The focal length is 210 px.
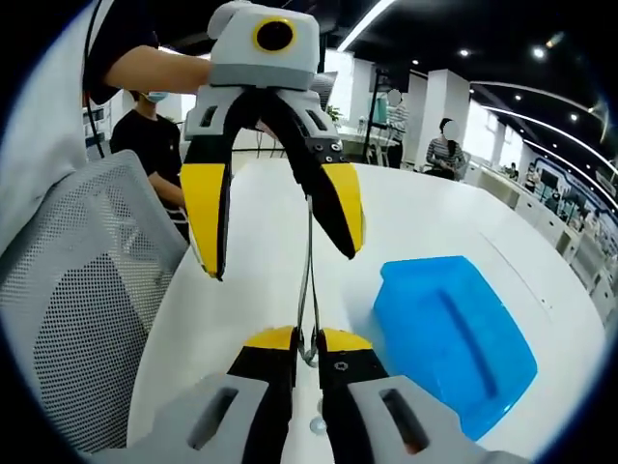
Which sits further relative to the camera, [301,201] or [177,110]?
[177,110]

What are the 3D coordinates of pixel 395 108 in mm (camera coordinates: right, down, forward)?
(978, -1460, 1858)

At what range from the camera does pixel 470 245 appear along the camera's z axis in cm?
30.7

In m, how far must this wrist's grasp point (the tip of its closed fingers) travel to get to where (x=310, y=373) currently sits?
0.045

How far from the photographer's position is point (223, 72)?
0.094m

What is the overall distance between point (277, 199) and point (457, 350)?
14.44 inches

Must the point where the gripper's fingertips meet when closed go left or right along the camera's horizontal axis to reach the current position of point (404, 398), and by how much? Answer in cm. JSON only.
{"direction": "right", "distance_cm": 2.7}

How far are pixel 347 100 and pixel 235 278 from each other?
448.0 cm

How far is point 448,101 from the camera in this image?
8.746 feet

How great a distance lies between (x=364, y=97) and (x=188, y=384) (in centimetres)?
471.7

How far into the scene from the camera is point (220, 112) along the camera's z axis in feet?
0.304

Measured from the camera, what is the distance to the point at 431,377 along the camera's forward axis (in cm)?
9.0

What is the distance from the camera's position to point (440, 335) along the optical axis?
15.6cm

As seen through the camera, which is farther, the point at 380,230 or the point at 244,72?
the point at 380,230

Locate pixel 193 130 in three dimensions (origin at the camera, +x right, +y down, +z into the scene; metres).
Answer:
(-0.061, -0.056, 0.084)

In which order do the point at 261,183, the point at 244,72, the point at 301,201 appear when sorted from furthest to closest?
the point at 261,183 → the point at 301,201 → the point at 244,72

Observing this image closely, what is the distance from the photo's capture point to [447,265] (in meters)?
0.185

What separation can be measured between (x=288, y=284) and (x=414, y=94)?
513.6 centimetres

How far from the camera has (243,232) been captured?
11.09 inches

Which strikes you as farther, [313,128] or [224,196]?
[313,128]

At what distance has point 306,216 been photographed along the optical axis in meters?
0.336

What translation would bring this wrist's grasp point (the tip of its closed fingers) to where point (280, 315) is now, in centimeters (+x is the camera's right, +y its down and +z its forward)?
(-3.1, 1.1, 5.1)

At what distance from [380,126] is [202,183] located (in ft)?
6.379

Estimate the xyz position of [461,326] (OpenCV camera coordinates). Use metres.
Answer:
(0.165, 0.098, 0.161)

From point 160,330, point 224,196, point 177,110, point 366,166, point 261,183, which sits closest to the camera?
point 224,196

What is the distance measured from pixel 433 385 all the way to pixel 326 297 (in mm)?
134

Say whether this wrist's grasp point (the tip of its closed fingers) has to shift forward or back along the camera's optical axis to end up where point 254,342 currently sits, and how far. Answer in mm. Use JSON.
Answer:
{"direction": "back", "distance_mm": 43}
